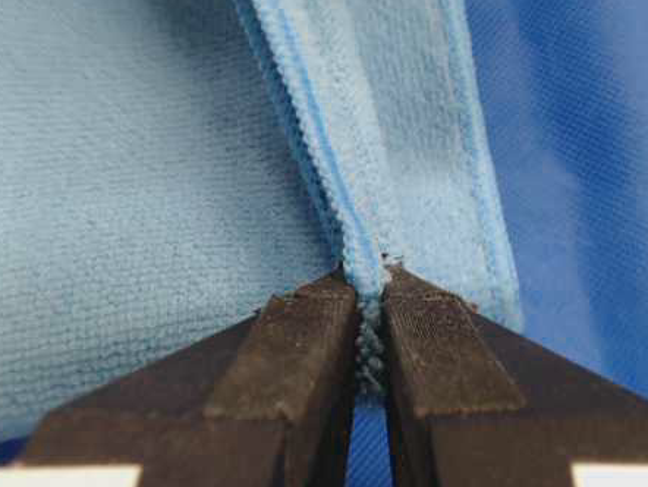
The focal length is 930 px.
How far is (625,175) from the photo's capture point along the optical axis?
193 mm

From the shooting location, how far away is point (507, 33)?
20.1cm

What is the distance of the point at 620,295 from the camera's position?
0.188 metres

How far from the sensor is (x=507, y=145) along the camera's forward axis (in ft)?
0.641

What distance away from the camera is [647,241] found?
7.46 inches

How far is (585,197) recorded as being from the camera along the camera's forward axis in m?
0.193

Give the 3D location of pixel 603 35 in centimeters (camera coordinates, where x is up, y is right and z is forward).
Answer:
(4.5, 6.0, 20.0)

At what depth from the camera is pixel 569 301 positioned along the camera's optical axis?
0.187 meters

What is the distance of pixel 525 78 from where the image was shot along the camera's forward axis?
199 mm

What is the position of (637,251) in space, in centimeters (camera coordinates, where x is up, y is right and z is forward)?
(-0.2, 6.4, 18.9)

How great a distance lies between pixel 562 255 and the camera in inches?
7.47
